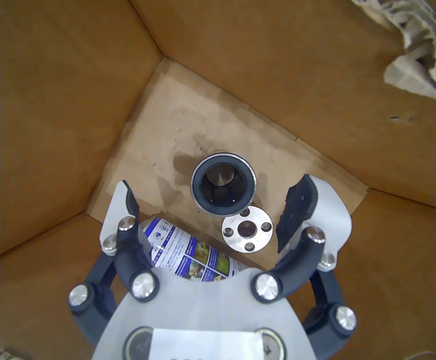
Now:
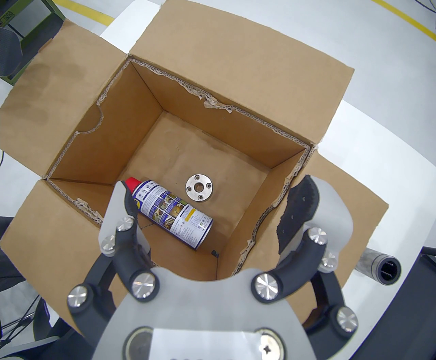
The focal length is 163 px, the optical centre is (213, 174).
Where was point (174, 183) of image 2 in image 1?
[197, 211]
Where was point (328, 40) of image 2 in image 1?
out of view
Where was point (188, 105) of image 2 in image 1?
[257, 50]
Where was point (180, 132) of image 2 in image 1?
[202, 110]
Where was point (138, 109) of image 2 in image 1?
[100, 60]
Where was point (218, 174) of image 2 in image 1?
[277, 196]
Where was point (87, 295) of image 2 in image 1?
on the gripper
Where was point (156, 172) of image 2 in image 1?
[160, 192]
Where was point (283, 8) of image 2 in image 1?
out of view
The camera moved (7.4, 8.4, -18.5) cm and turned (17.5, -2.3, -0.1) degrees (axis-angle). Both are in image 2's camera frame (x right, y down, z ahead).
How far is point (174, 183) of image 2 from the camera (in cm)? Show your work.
Same point in image 1: (197, 211)
Lens distortion: small
Without the rotation = (197, 211) rotated by (-17.5, 2.3, 0.1) degrees = (202, 269)
Disparity in y = 269 - 183 = 86 px
Pixels from centre = 269 - 174 = 95 px
Depth = (focal length * move down - pixels from centre * move ahead) / disparity = (163 * 8.4 - 95 * (-18.5)) / 86 = (1369.2 - (-1757.5)) / 86 = 3126.7 / 86 = 36.4 cm
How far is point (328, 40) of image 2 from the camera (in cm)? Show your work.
Same point in image 1: out of view, so can't triangulate
Depth by eye: about 112.7 cm
